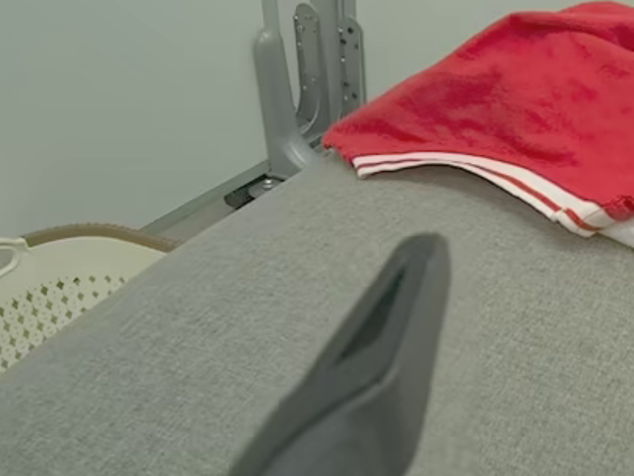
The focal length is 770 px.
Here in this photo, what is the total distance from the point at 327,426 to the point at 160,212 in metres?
0.85

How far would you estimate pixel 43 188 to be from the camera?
794 mm

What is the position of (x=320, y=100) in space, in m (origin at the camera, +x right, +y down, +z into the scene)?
(0.006, -0.189, 1.104)

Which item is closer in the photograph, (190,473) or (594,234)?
(190,473)

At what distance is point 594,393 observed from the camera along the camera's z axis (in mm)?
262

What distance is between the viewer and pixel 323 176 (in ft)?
1.44

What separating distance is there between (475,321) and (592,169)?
3.88 inches

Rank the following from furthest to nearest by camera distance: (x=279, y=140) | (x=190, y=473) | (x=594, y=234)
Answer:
(x=279, y=140) > (x=594, y=234) > (x=190, y=473)

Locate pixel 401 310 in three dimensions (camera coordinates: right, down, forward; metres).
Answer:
(0.010, 0.009, 0.093)

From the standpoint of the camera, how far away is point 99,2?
77.7 cm

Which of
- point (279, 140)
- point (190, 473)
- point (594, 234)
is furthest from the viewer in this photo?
point (279, 140)

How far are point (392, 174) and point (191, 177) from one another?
540 mm

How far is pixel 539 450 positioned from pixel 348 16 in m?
0.85

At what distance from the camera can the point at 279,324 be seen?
0.33 m

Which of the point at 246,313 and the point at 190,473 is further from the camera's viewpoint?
the point at 246,313

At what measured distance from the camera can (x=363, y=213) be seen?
38.8cm

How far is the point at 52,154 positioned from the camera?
790 mm

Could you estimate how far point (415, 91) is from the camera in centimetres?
41.3

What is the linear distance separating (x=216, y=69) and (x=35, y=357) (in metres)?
0.59

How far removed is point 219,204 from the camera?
0.98 meters

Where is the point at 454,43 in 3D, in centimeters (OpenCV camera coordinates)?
(16.4, -24.2, 94.5)

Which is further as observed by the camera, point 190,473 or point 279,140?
point 279,140

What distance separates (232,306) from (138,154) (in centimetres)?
55.1
